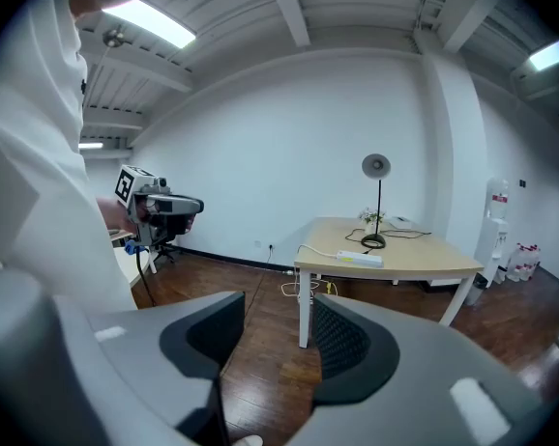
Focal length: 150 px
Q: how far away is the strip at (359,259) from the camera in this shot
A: Around 0.57 m.
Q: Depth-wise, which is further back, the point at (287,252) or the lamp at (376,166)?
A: That's the point at (287,252).
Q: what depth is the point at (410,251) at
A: The point at (410,251) sits about 0.61 m away.
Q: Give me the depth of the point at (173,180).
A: Around 2.28 m.
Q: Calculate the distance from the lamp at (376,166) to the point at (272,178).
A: Around 1.15 m, point to point.
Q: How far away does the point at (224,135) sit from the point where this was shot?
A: Maybe 1.68 m.
